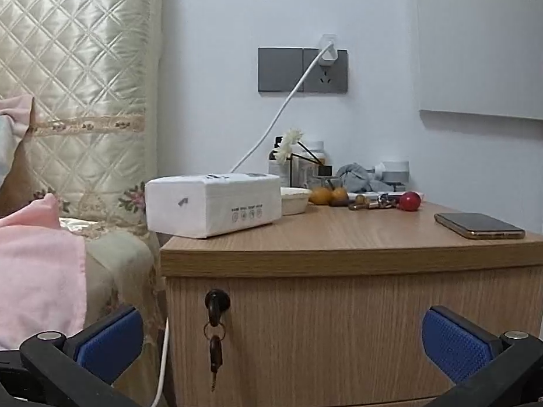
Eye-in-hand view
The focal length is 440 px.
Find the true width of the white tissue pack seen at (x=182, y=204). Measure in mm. 58
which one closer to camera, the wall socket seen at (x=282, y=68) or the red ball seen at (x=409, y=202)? red ball
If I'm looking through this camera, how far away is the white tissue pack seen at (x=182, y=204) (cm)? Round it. 41
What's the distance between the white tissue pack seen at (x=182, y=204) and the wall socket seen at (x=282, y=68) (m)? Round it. 0.46
